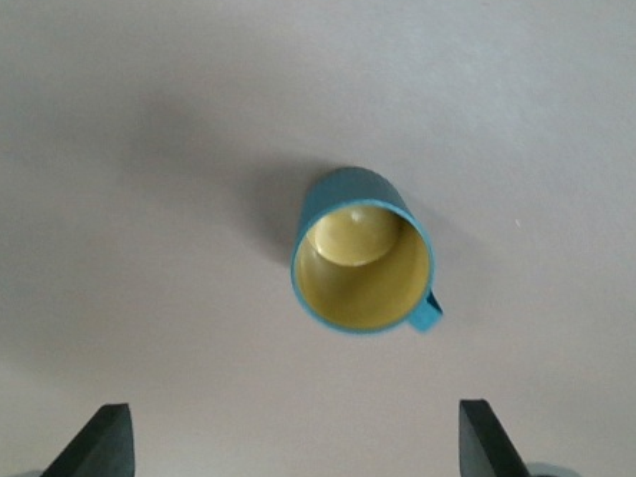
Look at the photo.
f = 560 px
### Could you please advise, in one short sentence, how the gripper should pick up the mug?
Please grip it gently by the handle or around its sides, taking care not to knock it.

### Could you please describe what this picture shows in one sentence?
A blue mug with a yellow interior sits on a plain, light greyish surface, with the two dark fingers of a gripper visible at the bottom edge.

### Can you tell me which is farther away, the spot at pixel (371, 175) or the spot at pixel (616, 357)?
spot at pixel (616, 357)

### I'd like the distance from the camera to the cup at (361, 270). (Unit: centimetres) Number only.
39.1

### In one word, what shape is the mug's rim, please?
Round

